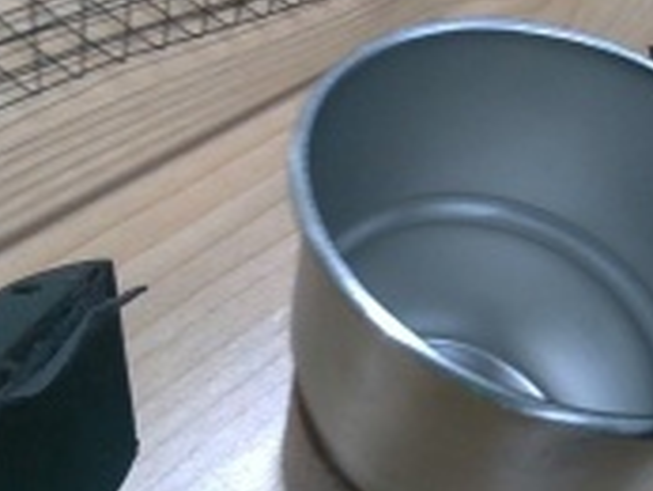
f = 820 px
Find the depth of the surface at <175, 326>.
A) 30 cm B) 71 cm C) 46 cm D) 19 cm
D

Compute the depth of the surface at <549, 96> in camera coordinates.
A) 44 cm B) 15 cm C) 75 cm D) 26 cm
B

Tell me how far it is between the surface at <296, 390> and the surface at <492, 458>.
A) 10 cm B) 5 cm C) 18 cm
B

